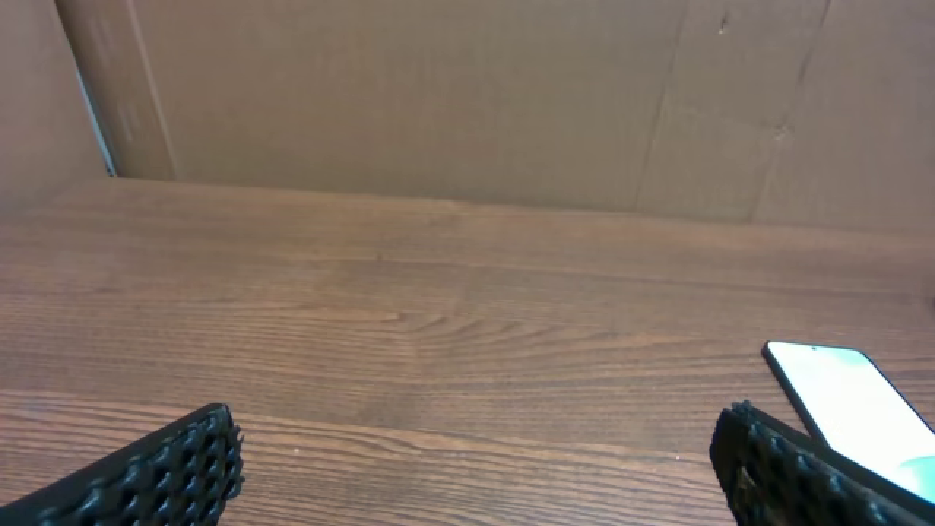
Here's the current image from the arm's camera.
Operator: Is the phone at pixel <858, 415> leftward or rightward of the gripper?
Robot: right
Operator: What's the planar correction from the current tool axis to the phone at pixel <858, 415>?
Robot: right 260mm; down 156mm
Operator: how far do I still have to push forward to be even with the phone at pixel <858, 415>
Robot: ~167mm
